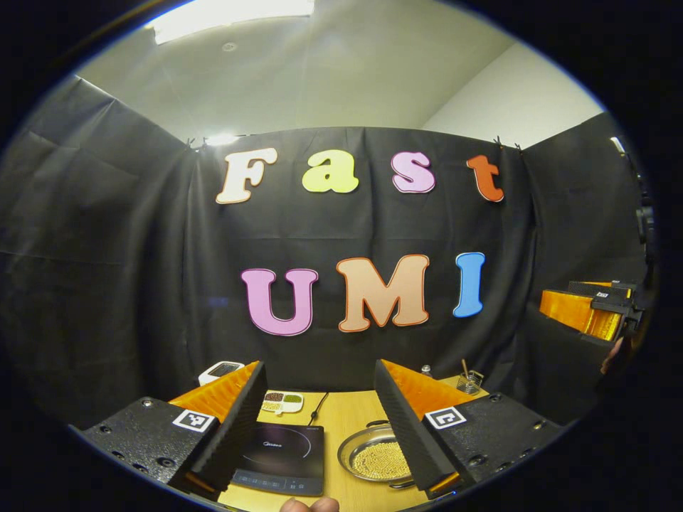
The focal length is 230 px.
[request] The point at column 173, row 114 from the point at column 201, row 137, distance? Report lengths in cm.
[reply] 98.1
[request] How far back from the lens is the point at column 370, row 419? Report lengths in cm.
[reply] 56.2
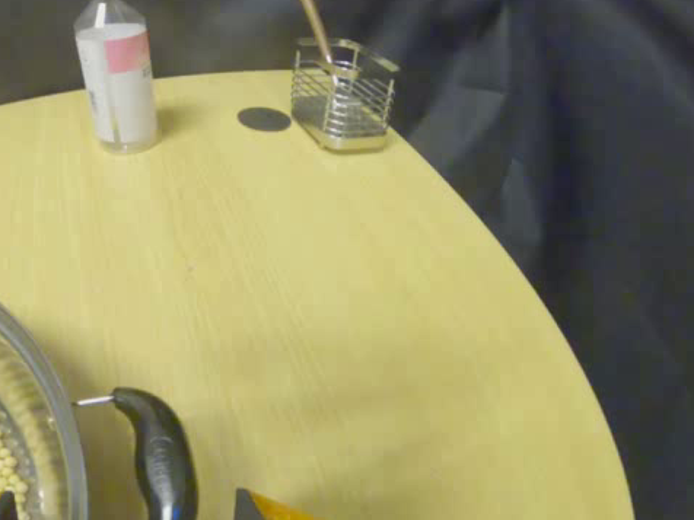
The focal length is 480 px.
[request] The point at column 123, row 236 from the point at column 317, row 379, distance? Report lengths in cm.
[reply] 18.2
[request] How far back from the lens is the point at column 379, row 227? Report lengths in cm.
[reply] 38.6
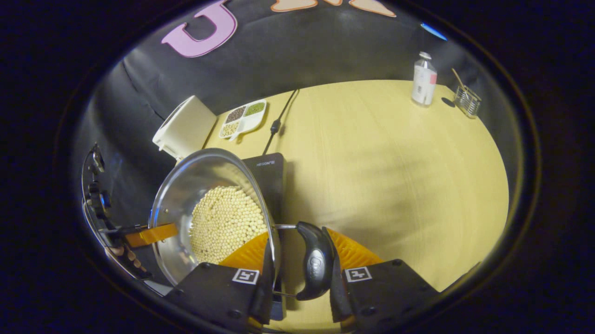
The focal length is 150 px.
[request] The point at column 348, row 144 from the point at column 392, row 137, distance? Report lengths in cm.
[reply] 9.8
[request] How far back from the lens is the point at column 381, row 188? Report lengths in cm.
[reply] 21.7
